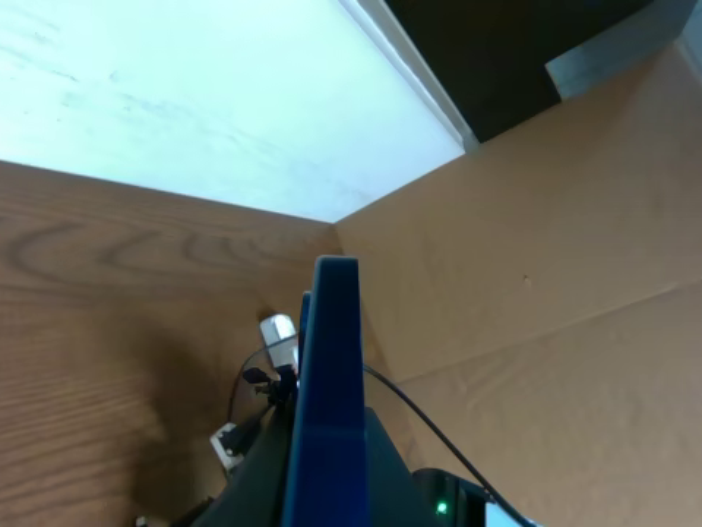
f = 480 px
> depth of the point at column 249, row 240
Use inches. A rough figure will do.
About 32 in
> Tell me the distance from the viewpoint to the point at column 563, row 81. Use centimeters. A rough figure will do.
About 95 cm
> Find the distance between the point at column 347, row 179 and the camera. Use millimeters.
About 919 mm
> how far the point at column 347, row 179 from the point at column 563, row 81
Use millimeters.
About 471 mm
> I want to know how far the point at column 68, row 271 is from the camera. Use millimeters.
About 481 mm
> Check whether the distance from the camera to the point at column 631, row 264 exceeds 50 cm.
Yes
